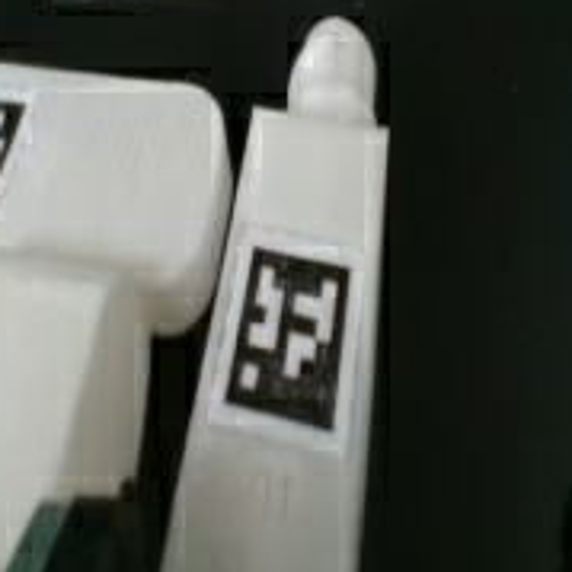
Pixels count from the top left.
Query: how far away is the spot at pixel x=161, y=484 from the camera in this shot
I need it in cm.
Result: 12 cm
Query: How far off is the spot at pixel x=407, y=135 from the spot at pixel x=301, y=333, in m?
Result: 0.07 m
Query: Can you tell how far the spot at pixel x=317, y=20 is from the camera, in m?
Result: 0.17 m
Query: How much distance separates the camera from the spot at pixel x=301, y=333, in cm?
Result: 9 cm
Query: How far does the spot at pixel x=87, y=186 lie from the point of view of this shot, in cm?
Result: 12 cm
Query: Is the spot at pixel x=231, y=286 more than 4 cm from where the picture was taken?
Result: yes
